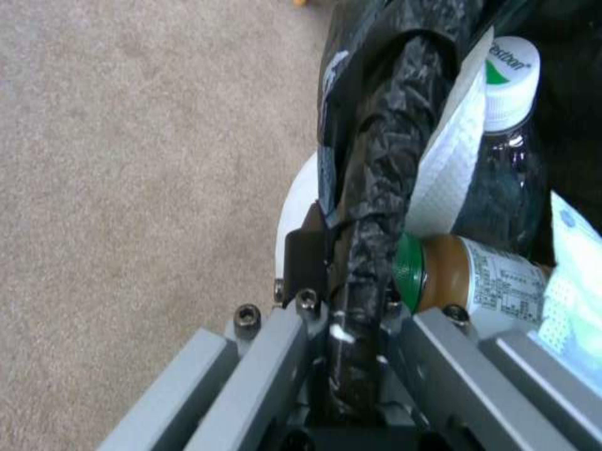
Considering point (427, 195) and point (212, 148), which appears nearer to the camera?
point (427, 195)

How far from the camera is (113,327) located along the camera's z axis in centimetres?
41.4

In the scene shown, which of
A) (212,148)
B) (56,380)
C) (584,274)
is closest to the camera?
(584,274)

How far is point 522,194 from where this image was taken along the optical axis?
0.504 ft

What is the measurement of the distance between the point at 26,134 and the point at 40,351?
236 mm

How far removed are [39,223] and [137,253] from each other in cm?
12.4

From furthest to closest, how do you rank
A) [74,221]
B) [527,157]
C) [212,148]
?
1. [212,148]
2. [74,221]
3. [527,157]

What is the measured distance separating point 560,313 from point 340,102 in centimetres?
11.0

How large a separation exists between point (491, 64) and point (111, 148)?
1.707 ft

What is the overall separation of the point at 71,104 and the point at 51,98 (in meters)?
0.026

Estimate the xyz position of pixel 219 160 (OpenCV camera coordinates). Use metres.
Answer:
(-0.147, -0.088, 0.556)

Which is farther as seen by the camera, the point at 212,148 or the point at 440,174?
the point at 212,148

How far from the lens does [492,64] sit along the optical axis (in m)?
0.134

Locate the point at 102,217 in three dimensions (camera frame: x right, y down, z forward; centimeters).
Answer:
(-29.2, -0.8, 44.8)

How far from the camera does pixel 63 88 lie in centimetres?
47.9

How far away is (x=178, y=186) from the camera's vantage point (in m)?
0.510

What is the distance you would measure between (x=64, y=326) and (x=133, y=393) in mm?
109

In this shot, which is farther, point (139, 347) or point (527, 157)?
point (139, 347)

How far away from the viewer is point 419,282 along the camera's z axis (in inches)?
5.74

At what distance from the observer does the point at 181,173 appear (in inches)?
20.44

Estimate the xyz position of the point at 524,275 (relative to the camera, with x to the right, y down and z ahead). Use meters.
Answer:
(0.105, 0.018, 0.143)

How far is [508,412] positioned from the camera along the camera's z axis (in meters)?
0.063

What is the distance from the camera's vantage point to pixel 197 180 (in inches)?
20.73
